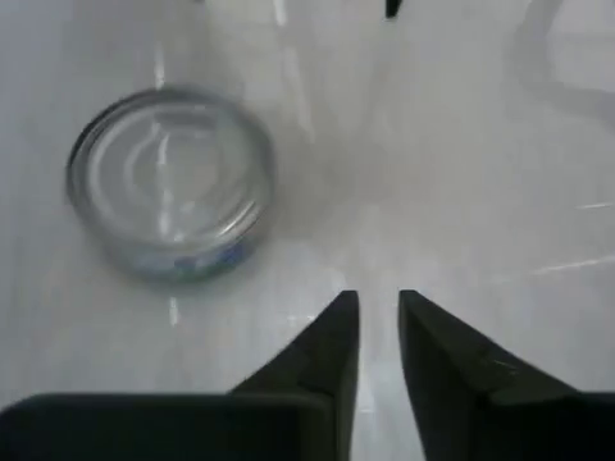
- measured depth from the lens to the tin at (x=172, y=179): 18.3 cm
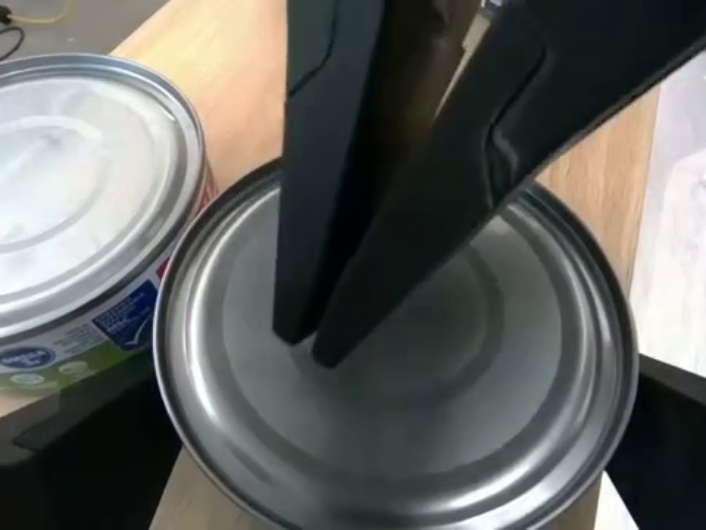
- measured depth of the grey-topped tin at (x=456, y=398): 7.4 cm
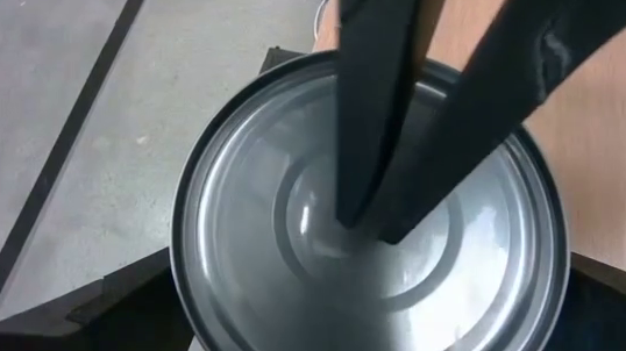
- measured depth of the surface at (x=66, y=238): 121.1 cm
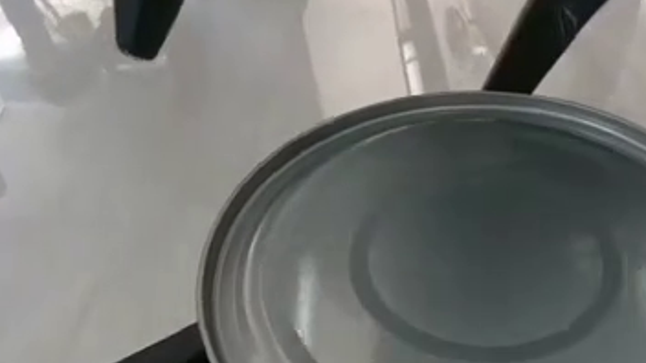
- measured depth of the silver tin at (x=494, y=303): 8.1 cm
